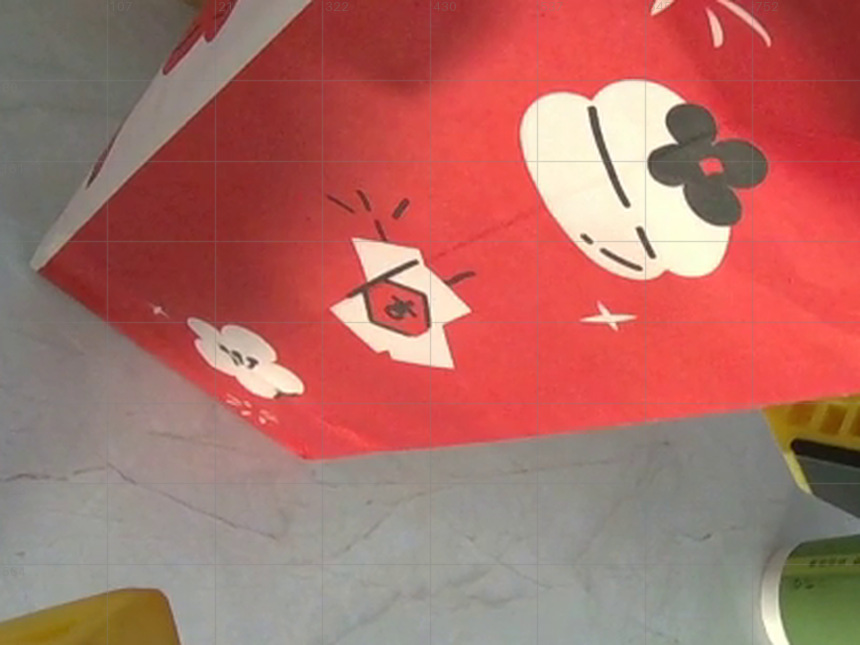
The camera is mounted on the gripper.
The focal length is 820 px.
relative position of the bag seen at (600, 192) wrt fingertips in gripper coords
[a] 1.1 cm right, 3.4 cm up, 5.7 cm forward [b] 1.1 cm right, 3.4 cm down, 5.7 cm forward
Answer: [a]
